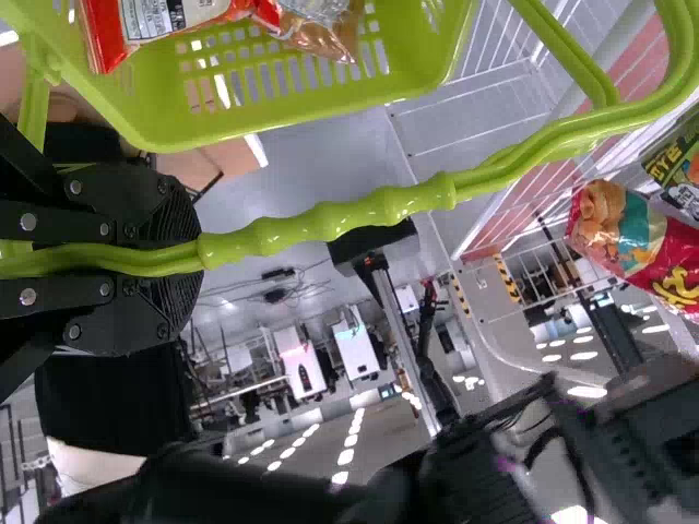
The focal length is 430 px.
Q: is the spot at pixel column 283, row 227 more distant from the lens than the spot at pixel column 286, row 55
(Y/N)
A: N
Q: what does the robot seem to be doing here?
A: it seems to be gripping a shopping basket by its handle, with packaged snacks nearby.
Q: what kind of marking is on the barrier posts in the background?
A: yellow and black stripes
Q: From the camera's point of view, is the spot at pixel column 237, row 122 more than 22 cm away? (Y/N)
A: Y
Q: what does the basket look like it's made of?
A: shiny green plastic
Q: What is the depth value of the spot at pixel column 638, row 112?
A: 16 cm
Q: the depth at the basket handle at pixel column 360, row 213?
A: 17 cm
